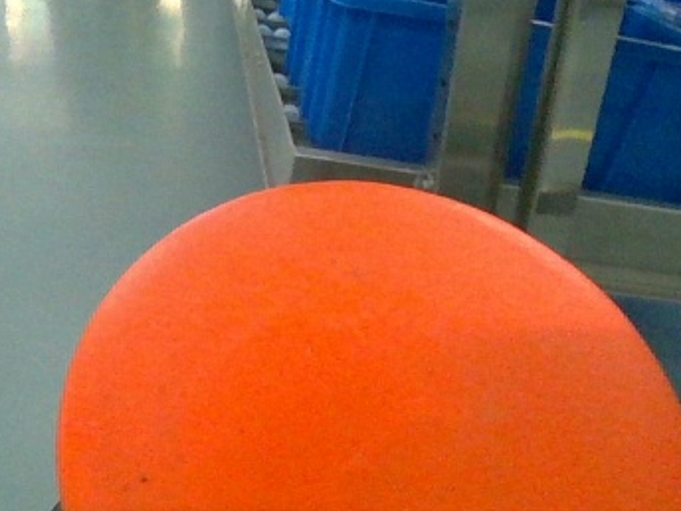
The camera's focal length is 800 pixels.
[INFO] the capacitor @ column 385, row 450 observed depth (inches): 2.5
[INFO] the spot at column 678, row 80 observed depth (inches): 34.2
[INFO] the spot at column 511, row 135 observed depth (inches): 31.3
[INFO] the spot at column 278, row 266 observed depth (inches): 2.5
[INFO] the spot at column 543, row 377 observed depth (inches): 2.6
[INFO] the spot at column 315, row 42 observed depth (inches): 34.5
